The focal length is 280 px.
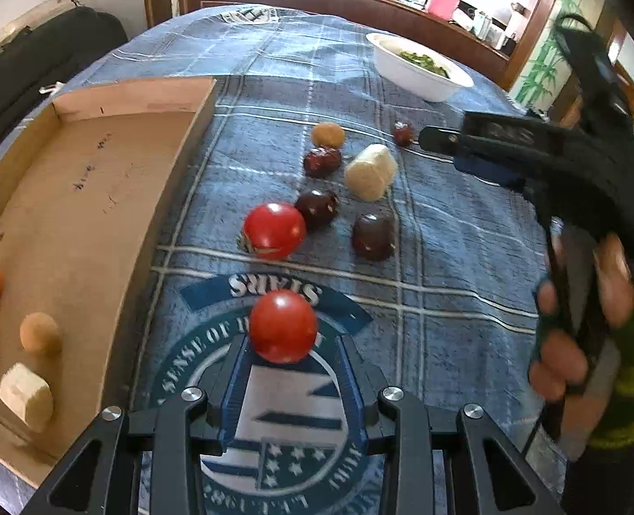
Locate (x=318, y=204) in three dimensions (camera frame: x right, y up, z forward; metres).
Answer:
(0.001, 0.030, 0.157)

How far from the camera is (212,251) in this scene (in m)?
0.152

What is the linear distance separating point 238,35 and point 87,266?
424mm

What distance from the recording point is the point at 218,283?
14.4 cm

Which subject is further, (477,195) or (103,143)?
(477,195)

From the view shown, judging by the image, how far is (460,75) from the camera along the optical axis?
0.291 meters

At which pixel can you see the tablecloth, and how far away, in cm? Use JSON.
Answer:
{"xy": [440, 255], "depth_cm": 17.8}

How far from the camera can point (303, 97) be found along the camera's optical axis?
0.245 meters

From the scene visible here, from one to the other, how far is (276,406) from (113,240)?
0.138m

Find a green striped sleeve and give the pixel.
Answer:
(632,393)

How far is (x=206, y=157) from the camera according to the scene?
0.187 meters

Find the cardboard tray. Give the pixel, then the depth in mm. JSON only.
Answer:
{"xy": [82, 201], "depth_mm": 145}

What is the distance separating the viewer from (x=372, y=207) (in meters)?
0.189

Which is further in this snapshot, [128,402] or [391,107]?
[391,107]

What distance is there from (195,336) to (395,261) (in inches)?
5.03

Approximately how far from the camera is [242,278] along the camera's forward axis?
14.8cm

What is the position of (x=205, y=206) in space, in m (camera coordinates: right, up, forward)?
(-0.071, 0.034, 0.166)

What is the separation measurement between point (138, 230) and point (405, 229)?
17.5 cm

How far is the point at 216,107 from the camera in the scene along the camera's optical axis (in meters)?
0.221
